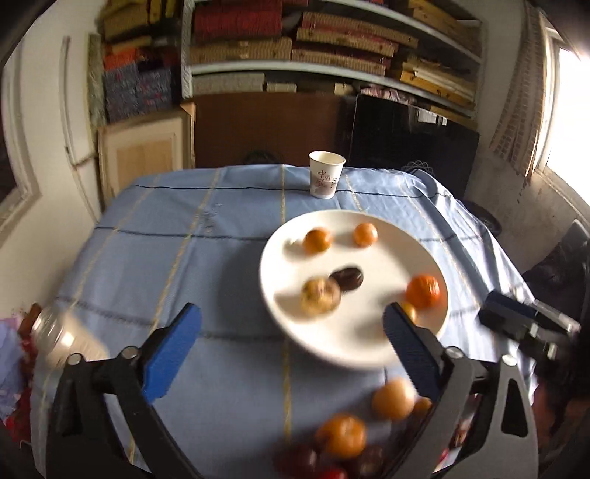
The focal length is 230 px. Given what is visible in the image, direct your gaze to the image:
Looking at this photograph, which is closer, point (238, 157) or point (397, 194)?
point (397, 194)

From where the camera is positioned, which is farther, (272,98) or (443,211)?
(272,98)

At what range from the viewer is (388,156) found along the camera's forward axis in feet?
3.81

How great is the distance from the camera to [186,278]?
0.932 ft

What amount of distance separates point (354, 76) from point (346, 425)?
54.82 inches

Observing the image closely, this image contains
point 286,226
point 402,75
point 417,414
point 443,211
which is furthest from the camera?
point 402,75

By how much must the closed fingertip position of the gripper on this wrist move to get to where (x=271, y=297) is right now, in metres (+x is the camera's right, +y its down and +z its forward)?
(-0.022, 0.023, 0.106)

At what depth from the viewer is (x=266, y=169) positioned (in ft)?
1.76

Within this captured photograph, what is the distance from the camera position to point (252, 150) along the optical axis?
3.815 feet

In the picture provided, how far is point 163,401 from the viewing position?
0.16 m

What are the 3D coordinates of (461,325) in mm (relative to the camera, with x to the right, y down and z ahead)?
(247, 120, 247)

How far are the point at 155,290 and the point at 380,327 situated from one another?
0.29 meters

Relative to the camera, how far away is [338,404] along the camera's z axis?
0.18 metres

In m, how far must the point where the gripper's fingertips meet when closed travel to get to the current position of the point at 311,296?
0.10

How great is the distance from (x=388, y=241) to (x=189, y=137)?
1.12 meters

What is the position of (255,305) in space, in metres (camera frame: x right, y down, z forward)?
(-0.044, 0.076, 0.264)

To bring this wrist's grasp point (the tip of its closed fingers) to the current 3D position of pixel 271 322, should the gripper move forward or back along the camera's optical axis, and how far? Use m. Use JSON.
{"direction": "forward", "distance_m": 0.118}

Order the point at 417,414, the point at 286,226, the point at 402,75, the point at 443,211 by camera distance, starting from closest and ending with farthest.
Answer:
the point at 417,414 → the point at 286,226 → the point at 443,211 → the point at 402,75

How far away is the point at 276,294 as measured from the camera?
25.8 centimetres

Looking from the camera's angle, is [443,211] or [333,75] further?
[333,75]

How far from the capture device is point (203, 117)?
102.3 centimetres

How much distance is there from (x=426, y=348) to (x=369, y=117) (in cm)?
124.5

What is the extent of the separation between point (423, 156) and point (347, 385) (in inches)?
55.28

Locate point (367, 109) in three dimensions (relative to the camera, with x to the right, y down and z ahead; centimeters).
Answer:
(39.5, -69.9, 99.9)

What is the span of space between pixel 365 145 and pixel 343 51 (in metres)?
0.58

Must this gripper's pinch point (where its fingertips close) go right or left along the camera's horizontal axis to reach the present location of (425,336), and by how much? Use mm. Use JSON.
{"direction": "right", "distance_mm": 54}

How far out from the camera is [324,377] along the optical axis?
8.00 inches
